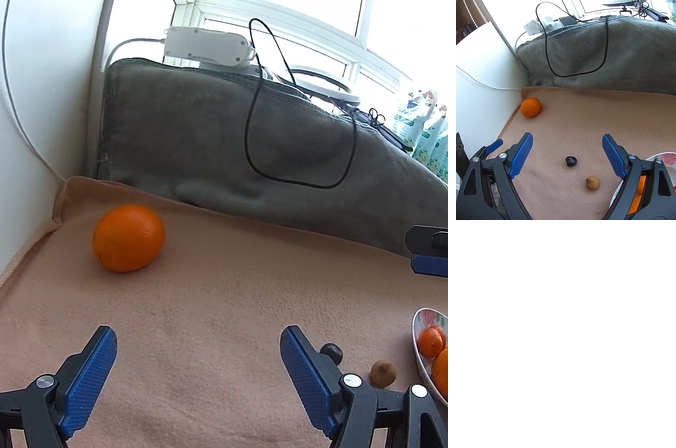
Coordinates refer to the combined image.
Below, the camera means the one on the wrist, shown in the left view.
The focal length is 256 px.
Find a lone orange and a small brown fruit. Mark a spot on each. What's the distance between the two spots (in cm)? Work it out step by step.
Lone orange: pixel (128, 238), depth ≈ 22.7 cm
Small brown fruit: pixel (383, 373), depth ≈ 18.0 cm
Gap across the image ≈ 27.4 cm
Depth gap = 22.7 − 18.0 = 4.7 cm
Distance = √(gap across the image² + depth gap²) = √(27.4² + 4.7²) = 27.8 cm
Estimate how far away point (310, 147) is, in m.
0.284
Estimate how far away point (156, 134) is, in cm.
30.0
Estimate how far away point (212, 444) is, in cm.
13.7
